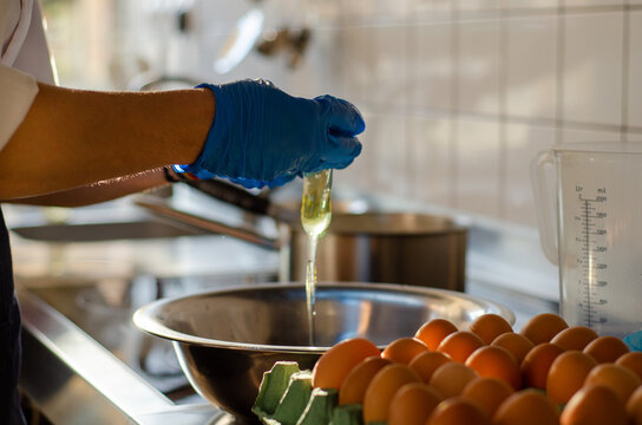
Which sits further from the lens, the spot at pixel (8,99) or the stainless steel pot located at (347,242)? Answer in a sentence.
Of the stainless steel pot located at (347,242) and the spot at pixel (8,99), the more remote from the camera is the stainless steel pot located at (347,242).
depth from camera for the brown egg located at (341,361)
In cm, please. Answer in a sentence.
The estimated depth of the brown egg located at (341,361) from the camera is 107.0 cm.
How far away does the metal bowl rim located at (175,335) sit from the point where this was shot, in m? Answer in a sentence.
Relative to the camera, the metal bowl rim located at (175,335) sits at a depth of 1.231 m.
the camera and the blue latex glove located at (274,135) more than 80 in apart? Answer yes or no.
No.
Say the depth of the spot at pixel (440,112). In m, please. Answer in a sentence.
In camera coordinates, the spot at pixel (440,112) has a depth of 2.301 m.
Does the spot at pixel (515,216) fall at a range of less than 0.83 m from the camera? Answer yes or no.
No.
